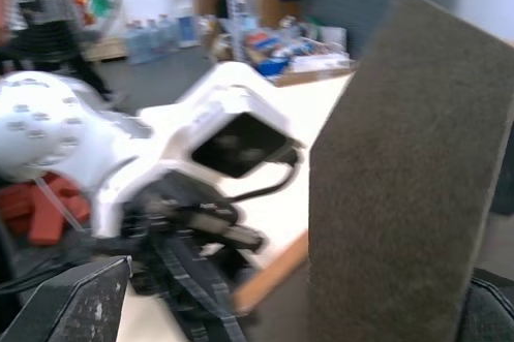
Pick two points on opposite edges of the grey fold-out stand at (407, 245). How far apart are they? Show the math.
True size ≈ 3.4 cm
Endpoints: (310, 221), (473, 262)
Size in pixels = sqrt((473 - 310)^2 + (262 - 221)^2) = 168 px
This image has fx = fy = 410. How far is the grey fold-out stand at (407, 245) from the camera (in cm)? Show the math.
Distance from the camera = focal length * true size / size in pixels = 410 * 3.4 / 168 = 8.3 cm
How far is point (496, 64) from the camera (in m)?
0.08
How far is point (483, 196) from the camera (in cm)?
8.1
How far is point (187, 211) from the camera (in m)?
0.20
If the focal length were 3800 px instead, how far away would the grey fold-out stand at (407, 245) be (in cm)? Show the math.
Distance from the camera = focal length * true size / size in pixels = 3800 * 3.4 / 168 = 76.9 cm
